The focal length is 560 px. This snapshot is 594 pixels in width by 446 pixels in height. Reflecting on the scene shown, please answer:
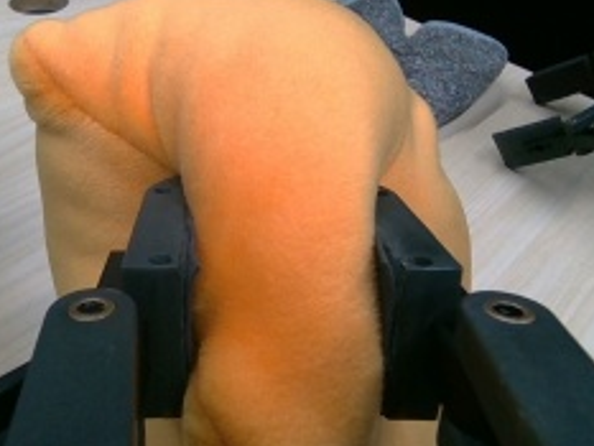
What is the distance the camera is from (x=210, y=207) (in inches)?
3.37

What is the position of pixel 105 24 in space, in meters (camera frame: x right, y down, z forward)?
(-0.038, -0.039, 0.103)

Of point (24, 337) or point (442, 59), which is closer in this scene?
point (24, 337)

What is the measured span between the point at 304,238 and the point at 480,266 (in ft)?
0.784

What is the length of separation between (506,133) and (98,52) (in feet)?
0.981

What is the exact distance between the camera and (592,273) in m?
0.311

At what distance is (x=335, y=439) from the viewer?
81 mm

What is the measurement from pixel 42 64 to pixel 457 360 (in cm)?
9.3

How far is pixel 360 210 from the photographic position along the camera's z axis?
0.281 ft

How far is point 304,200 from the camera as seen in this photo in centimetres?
8.3

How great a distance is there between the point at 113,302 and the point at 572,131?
31.1 centimetres

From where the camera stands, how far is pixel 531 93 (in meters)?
0.442

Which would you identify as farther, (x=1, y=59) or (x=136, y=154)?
(x=1, y=59)

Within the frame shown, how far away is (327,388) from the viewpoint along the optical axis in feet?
0.266

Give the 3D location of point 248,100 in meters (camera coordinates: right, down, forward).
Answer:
(-0.008, -0.019, 0.086)

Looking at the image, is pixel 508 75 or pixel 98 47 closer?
pixel 98 47

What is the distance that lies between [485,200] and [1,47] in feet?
1.151

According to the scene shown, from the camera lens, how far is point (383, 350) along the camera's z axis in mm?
84

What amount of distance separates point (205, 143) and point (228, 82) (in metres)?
0.011

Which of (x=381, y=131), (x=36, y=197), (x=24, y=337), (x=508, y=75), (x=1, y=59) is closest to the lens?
(x=381, y=131)

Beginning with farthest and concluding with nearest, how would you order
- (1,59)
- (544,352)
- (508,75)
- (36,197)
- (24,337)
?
1. (508,75)
2. (1,59)
3. (36,197)
4. (24,337)
5. (544,352)

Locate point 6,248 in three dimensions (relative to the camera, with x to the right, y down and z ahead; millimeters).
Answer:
(-142, 13, 255)

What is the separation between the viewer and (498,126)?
1.319 feet
